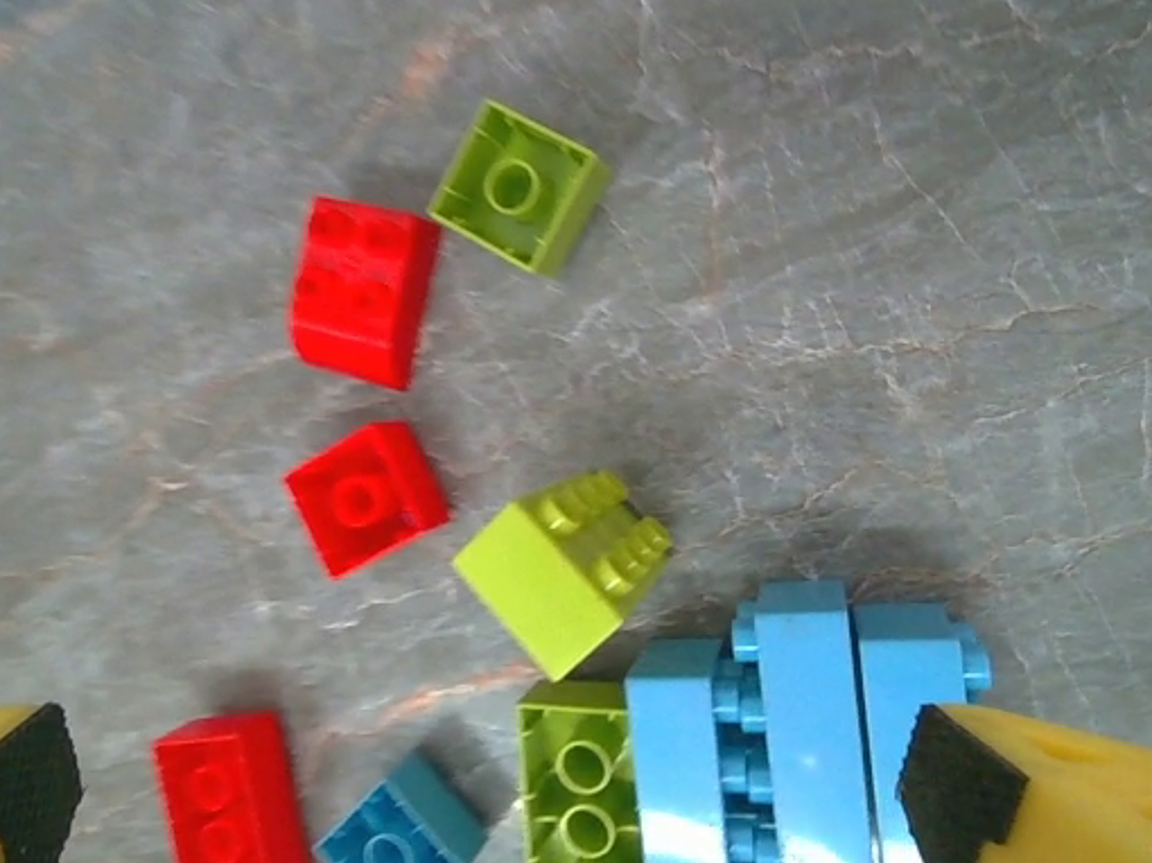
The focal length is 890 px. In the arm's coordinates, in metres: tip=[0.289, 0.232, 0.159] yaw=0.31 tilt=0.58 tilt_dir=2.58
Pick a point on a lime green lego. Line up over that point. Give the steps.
Lime green lego: at (522, 188)
Where the gripper would land: (703, 542)
Error right in the picture ≈ -0.043 m
Error up in the picture ≈ 0.089 m
Picture right, in the arm's axes = (cos(yaw), sin(yaw)) = (cos(0.31), sin(0.31)) = (0.952, 0.305)
Picture up, in the arm's axes = (-sin(yaw), cos(yaw)) = (-0.305, 0.952)
Move = error right × picture right + error up × picture up = -0.043 × (0.952, 0.305) + 0.089 × (-0.305, 0.952) = (-0.068, 0.072) m
Goal = tip + move = (0.289, 0.232) + (-0.068, 0.072) = (0.221, 0.304) m
Distance to move = √((-0.068)² + 0.072²) = 0.099 m
Lined up before moving (within 0.02 m)? 0.099 ≥ 0.02, so no
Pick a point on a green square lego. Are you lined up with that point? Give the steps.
Green square lego: at (577, 769)
Where the gripper would land: (703, 542)
Error right in the picture ≈ -0.027 m
Error up in the picture ≈ -0.055 m
Picture right, in the arm's axes = (cos(yaw), sin(yaw)) = (cos(0.31), sin(0.31)) = (0.952, 0.305)
Picture up, in the arm's axes = (-sin(yaw), cos(yaw)) = (-0.305, 0.952)
Move = error right × picture right + error up × picture up = -0.027 × (0.952, 0.305) + (-0.055) × (-0.305, 0.952) = (-0.009, -0.061) m
Goal = tip + move = (0.289, 0.232) + (-0.009, -0.061) = (0.280, 0.171) m
Distance to move = √((-0.009)² + (-0.061)²) = 0.062 m
Lined up (within 0.02 m)? 0.062 ≥ 0.02, so no
